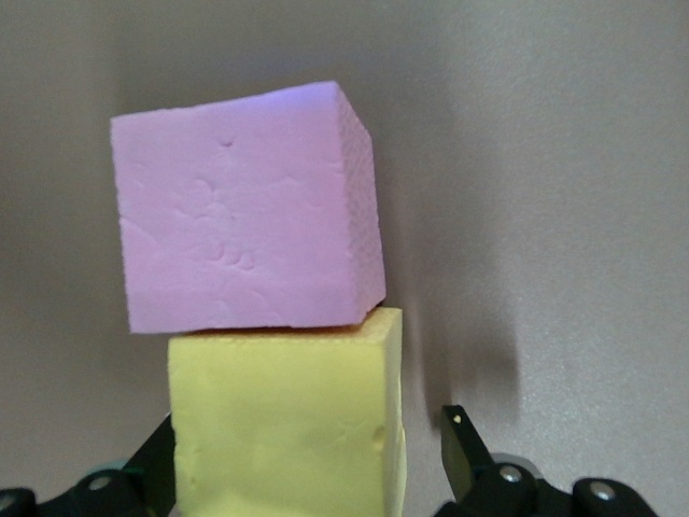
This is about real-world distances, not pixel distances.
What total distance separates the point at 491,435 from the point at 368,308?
76mm

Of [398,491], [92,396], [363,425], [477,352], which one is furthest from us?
[92,396]

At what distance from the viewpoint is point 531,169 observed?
0.477 feet

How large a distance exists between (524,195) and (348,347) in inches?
3.51

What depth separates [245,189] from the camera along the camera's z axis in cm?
10.5

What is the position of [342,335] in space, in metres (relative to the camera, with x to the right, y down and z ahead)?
(-0.001, 0.019, 0.103)

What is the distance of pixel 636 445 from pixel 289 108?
0.516 ft

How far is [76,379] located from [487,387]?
0.568ft

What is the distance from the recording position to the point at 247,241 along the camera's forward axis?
10.5cm

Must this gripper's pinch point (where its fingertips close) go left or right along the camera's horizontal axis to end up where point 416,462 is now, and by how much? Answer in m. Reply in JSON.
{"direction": "right", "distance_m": 0.037}

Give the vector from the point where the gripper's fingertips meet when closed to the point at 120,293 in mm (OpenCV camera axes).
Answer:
(-86, -46, 13)

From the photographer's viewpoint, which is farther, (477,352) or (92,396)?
(92,396)

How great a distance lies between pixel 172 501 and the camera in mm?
125

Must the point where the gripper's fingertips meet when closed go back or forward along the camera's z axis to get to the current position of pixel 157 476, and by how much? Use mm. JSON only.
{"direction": "back", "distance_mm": 45}

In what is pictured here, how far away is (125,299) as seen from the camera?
0.177 meters

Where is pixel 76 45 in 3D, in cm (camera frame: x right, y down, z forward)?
(-11.6, -9.2, 17.7)

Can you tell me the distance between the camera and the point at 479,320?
5.91 inches

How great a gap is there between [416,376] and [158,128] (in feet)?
0.386

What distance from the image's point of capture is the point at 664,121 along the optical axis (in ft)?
0.450

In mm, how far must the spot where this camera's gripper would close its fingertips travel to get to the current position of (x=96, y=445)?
103

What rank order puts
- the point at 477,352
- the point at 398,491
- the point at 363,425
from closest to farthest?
the point at 363,425, the point at 398,491, the point at 477,352

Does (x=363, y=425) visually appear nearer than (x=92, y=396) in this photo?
Yes

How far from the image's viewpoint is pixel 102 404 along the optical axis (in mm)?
180

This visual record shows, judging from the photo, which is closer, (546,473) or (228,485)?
(228,485)

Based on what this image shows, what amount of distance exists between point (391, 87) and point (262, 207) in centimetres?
7.9

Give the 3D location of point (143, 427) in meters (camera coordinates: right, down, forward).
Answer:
(-0.087, 0.071, 0.177)

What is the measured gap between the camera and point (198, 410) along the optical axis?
4.23 inches
